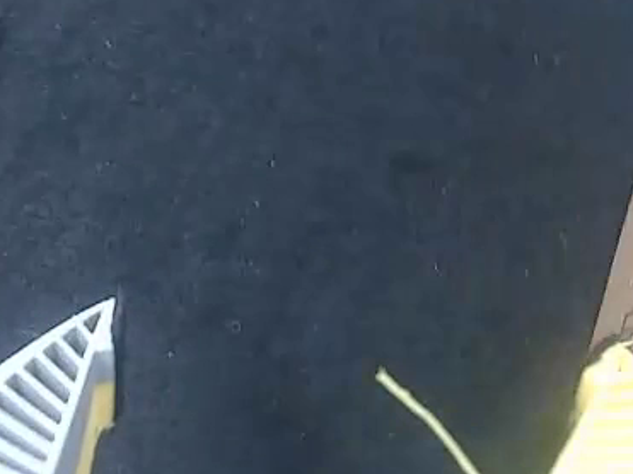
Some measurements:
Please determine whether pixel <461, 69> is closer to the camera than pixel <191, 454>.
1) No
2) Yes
1)
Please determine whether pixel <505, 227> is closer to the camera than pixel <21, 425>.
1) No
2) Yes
1)
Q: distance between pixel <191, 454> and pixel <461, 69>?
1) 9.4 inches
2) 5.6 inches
2)
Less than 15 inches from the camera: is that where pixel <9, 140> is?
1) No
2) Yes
2)
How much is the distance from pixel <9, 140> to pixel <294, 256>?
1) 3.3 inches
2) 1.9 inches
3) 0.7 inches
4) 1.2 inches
1)
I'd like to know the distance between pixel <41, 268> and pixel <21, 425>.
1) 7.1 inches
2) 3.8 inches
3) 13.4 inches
2)
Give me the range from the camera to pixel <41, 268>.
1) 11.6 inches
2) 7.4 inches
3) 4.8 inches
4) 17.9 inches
2)
